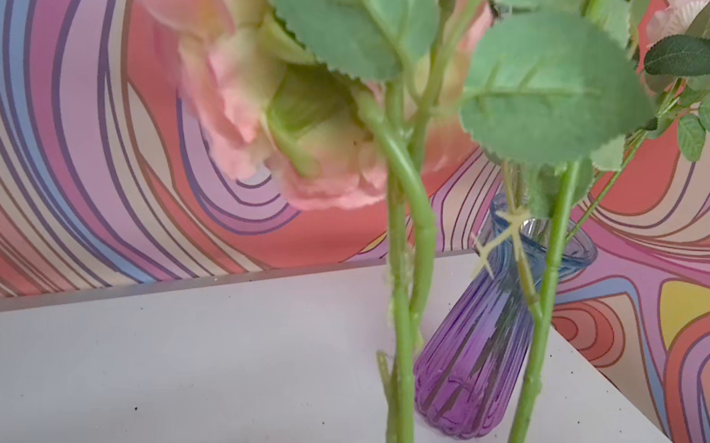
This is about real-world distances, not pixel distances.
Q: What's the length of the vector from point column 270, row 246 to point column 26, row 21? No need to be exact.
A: Around 30 centimetres, point to point.
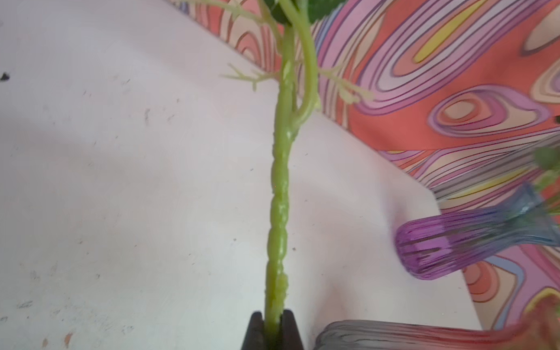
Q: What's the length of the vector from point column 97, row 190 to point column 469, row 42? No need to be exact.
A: Around 63 centimetres, point to point.
